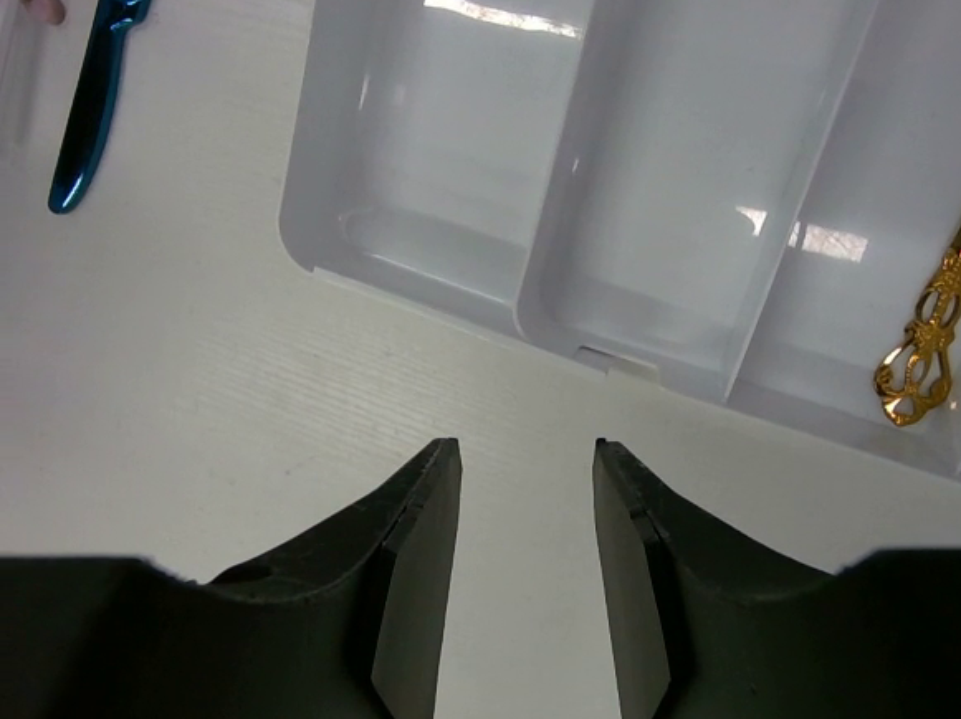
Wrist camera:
How far off is the glossy blue serrated knife @ (123, 5) from the hand's fingertips?
Options: 1110 millimeters | 2243 millimeters | 550 millimeters | 272 millimeters
272 millimeters
